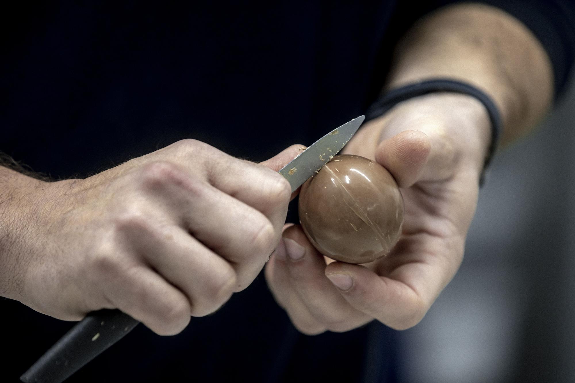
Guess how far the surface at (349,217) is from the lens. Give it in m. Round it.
0.31 m
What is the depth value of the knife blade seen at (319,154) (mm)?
312 mm
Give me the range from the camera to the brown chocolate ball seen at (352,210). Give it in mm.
310 mm
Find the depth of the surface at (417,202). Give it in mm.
376 mm
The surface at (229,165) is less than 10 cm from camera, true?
No
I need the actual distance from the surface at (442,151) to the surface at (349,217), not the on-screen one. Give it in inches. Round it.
3 in
